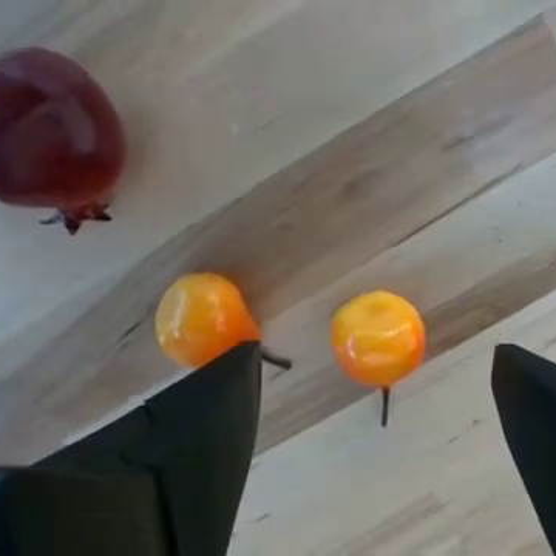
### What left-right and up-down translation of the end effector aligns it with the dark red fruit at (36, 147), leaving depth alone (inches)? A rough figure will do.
left by 4 / up by 2

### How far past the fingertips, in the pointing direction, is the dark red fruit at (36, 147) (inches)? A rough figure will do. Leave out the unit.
2

